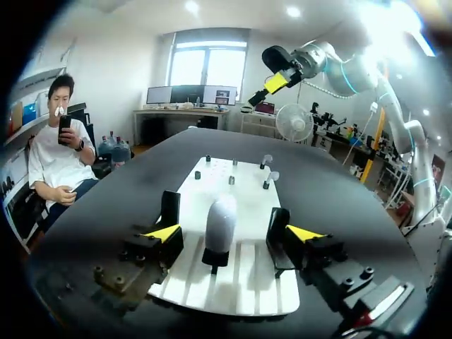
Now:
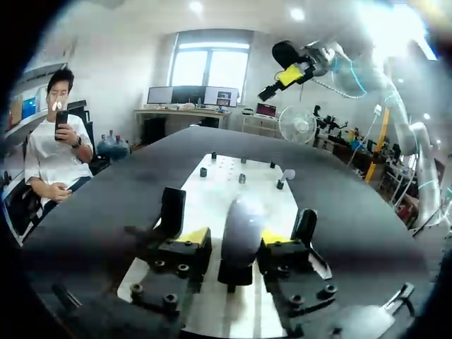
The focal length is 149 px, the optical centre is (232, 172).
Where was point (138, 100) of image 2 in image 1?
[138, 101]
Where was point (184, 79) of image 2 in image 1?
[183, 78]
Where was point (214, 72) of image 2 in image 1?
[212, 71]
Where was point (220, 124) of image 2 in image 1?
[219, 123]
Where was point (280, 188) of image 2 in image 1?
[266, 188]
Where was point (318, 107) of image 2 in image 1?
[316, 104]
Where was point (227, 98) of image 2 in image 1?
[226, 96]
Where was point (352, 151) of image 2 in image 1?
[349, 148]
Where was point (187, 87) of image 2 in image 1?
[186, 86]
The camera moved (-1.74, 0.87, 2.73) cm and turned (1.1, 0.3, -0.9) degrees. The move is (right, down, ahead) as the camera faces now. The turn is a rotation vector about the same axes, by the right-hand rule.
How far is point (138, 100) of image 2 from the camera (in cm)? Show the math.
Match in image 1: (138, 101)
Lens distortion: too large to triangulate
Depth: about 218.8 cm
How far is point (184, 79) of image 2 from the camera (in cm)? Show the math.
Match in image 1: (183, 78)
Lens distortion: too large to triangulate
Depth: about 255.1 cm
